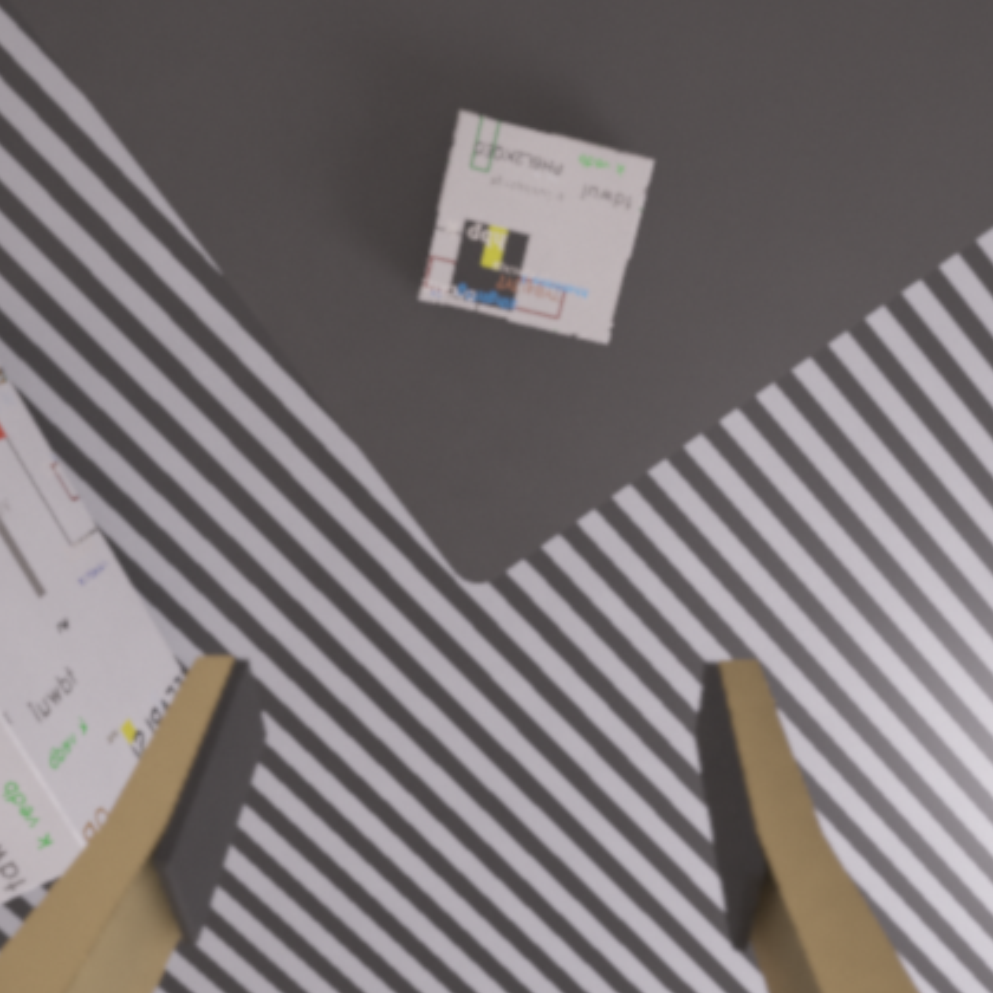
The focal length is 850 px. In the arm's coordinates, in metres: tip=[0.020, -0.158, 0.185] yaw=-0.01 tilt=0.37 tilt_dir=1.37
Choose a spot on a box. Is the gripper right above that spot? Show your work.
Box: pixel (535, 228)
Spot straight below the gripper: (480, 421)
Error right in the picture ≈ 0.020 m
Error up in the picture ≈ 0.075 m
Picture right, in the arm's axes = (cos(yaw), sin(yaw)) = (cos(-0.01), sin(-0.01)) = (1.000, -0.010)
Picture up, in the arm's axes = (-sin(yaw), cos(yaw)) = (0.010, 1.000)
Move = error right · picture right + error up · picture up = 0.020 · (1.000, -0.010) + 0.075 · (0.010, 1.000) = (0.021, 0.075) m
New position = tip + move = (0.020, -0.158) + (0.021, 0.075) = (0.041, -0.083) m
Distance to move = √(0.021² + 0.075²) = 0.078 m
Lined up (within 0.02 m)? 0.078 ≥ 0.02, so no
